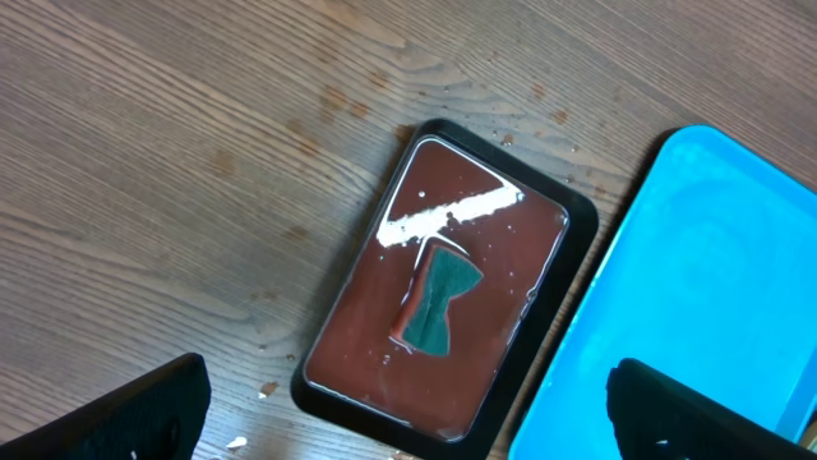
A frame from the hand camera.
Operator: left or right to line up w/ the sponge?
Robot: Right.
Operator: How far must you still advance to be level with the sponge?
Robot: 0.239 m.
